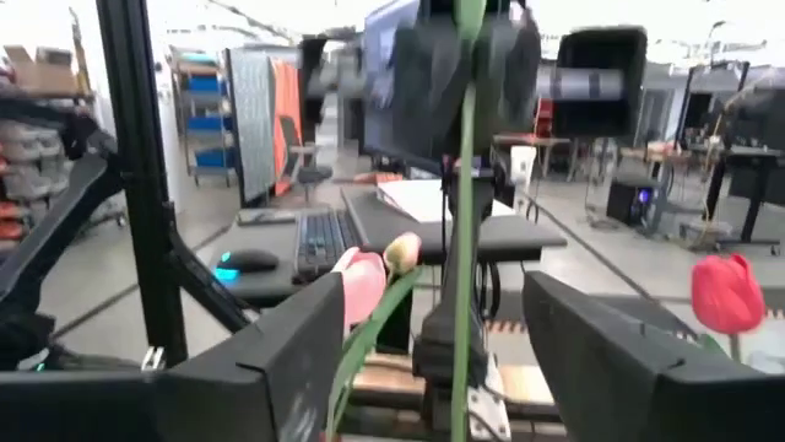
### Up or down relative to the camera picture to get the arm pointing at the pink bloom @ (729, 306)?
Down.

### Align with the pink bloom @ (729, 306): left or right?
Right.

### Estimate how much forward motion is left before the fingertips come level with the pink bloom @ (729, 306). Write numbers in words.
Four inches.

### How far ahead of your fingertips is the pink tulip @ (401, 252), counting only the way the gripper faces? Write numbers in words.
Ten inches.

